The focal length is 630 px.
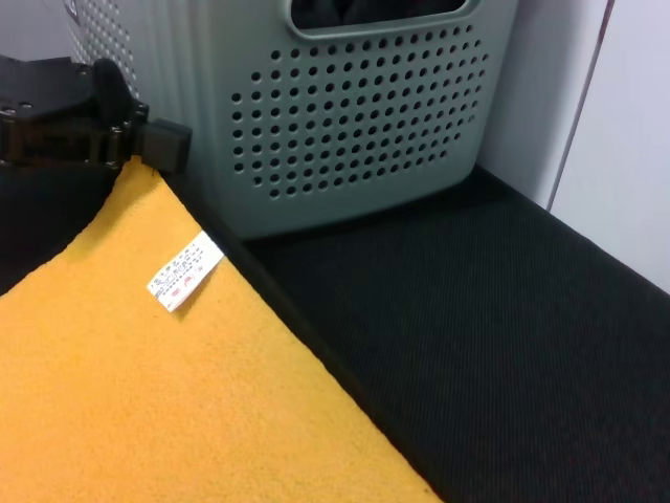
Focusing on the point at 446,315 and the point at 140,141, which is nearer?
the point at 140,141

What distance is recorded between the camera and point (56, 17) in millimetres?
607

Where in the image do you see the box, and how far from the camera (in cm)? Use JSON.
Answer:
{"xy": [356, 136], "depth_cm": 36.7}

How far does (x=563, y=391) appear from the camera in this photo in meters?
0.304

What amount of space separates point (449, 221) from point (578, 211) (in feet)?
0.267

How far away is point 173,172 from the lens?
291mm

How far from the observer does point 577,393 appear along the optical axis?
30.4 cm

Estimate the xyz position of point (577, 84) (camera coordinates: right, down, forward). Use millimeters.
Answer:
(141, -102, 384)

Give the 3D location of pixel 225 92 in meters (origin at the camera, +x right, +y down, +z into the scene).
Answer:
(-0.058, -0.080, 0.317)

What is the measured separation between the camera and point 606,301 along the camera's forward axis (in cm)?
36.3

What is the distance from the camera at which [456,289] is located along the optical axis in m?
0.360

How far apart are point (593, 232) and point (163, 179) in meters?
0.265

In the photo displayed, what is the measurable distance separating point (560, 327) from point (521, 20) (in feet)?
0.653

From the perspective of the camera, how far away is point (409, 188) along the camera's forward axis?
0.415m

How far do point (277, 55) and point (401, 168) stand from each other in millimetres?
115

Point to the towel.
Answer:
[158, 398]

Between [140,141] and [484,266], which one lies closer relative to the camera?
[140,141]

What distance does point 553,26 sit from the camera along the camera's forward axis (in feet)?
1.271

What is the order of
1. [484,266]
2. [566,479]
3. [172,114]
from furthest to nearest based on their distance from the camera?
[484,266], [172,114], [566,479]
